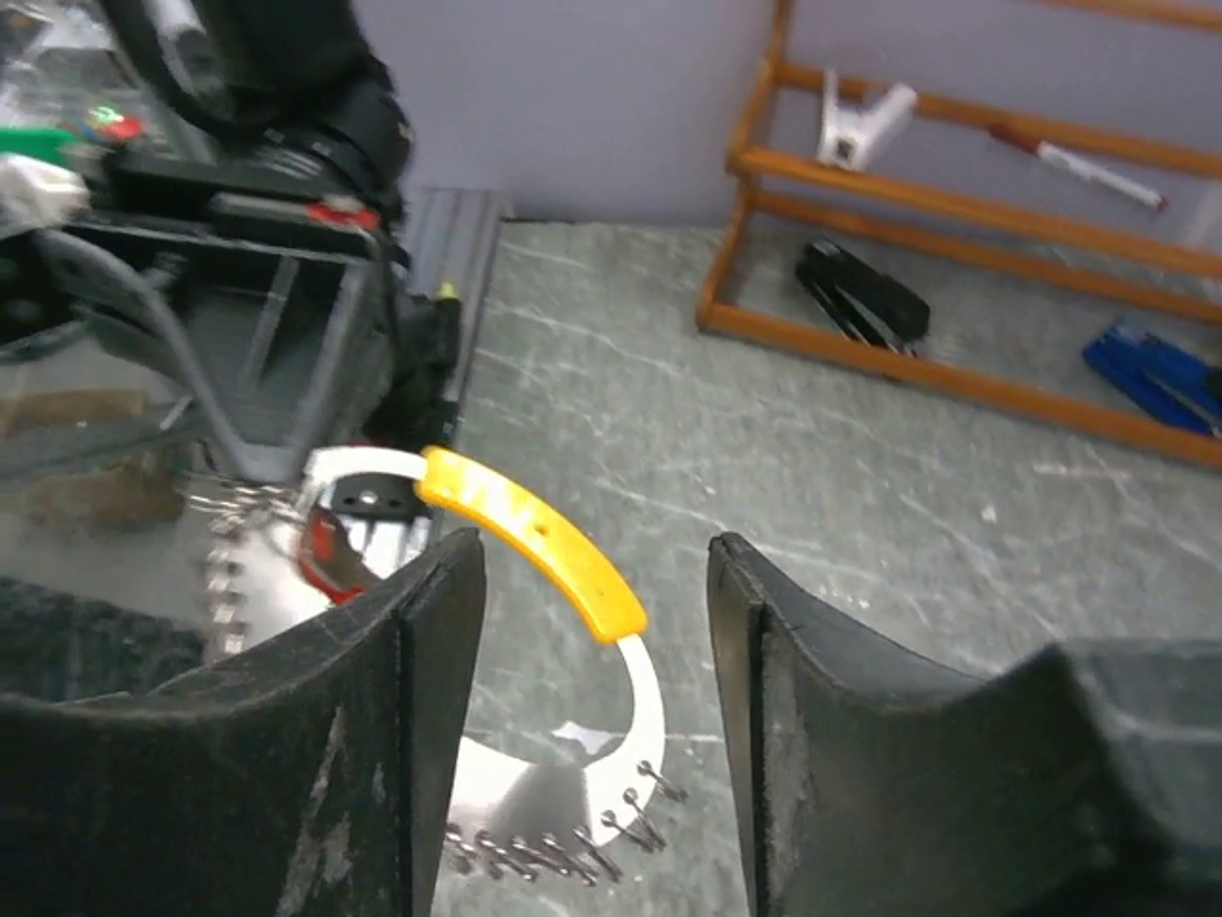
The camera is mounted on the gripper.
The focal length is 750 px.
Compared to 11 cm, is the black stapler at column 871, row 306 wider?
no
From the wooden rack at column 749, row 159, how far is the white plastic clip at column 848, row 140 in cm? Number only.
7.4
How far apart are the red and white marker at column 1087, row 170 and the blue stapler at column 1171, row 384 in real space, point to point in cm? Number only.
19.4
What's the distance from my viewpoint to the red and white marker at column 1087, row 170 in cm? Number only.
57.4
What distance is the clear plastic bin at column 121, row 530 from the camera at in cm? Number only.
58.1
